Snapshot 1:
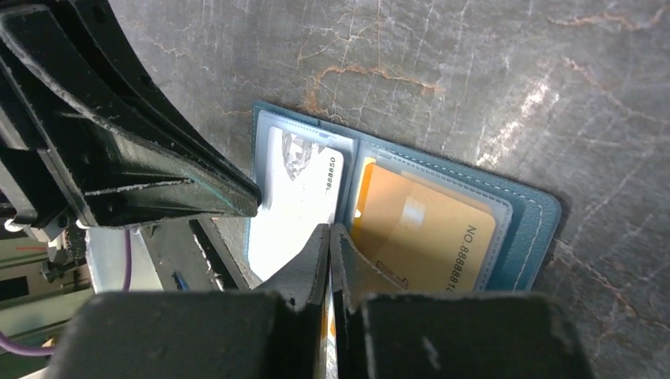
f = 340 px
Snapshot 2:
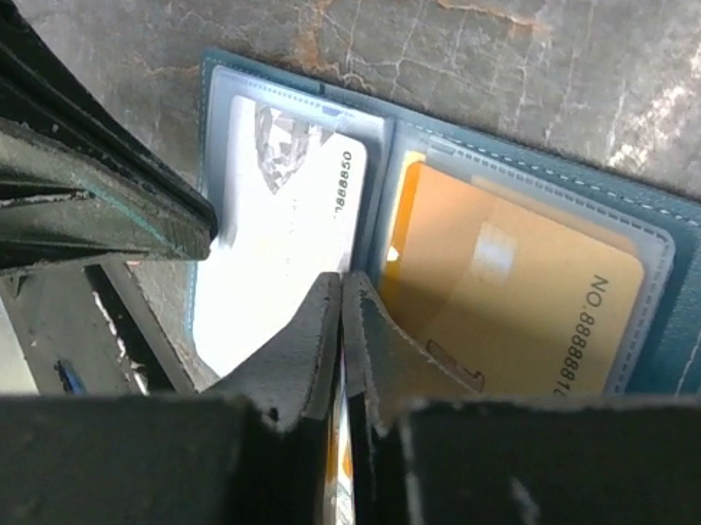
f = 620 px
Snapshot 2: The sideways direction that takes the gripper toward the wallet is right.
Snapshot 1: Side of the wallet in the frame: right.
